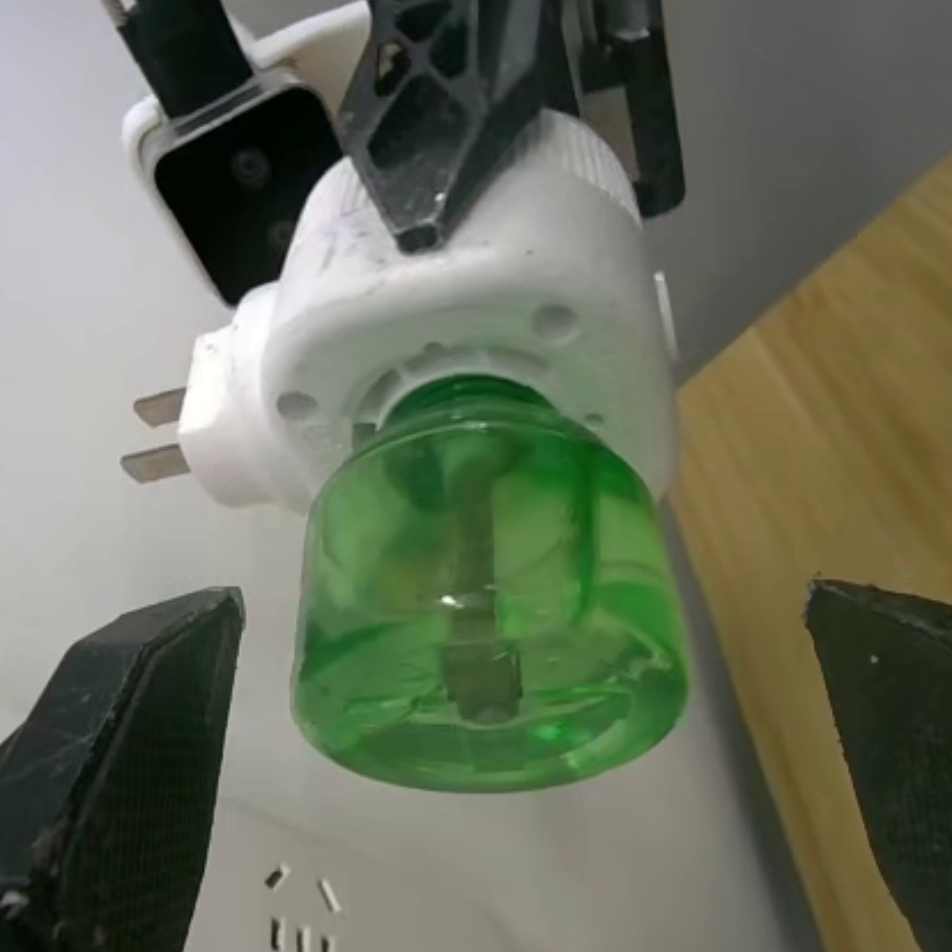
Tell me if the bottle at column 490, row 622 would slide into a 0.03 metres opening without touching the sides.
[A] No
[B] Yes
[A]
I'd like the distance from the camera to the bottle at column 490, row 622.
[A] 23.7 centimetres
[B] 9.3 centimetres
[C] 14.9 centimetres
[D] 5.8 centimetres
[B]
